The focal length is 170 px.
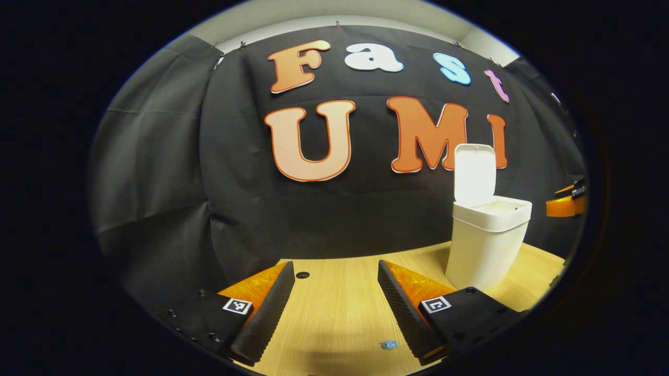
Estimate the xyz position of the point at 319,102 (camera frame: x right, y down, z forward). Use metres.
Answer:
(-0.049, -0.383, 0.537)

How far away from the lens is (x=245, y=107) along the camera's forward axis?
21.66 inches

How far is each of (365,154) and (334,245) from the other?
1.428 ft

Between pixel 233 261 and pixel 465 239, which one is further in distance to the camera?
pixel 233 261

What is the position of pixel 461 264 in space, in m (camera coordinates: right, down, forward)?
(0.370, 0.234, 0.332)

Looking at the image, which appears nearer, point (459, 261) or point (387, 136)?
point (459, 261)

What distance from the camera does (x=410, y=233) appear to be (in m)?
0.653

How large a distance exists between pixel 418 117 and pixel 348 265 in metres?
0.721

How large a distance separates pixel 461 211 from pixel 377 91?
0.539 meters

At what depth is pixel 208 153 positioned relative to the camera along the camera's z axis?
49.5cm

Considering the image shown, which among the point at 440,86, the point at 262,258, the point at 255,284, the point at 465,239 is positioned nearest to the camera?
the point at 255,284

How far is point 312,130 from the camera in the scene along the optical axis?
57.2 centimetres

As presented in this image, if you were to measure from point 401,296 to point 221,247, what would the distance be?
26.92 inches

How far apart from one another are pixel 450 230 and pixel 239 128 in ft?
3.524

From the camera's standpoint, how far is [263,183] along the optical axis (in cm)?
62.8

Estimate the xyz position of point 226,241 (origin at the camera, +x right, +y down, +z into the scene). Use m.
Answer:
(-0.425, 0.219, 0.548)

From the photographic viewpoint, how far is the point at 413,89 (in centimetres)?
48.0

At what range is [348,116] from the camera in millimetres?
548

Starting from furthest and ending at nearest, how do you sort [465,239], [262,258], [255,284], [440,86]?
[262,258] → [440,86] → [465,239] → [255,284]

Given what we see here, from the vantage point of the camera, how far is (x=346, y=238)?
667 mm

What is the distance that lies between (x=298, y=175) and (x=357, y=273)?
1.557ft

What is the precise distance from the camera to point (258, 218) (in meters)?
0.637

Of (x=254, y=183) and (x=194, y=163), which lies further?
(x=254, y=183)
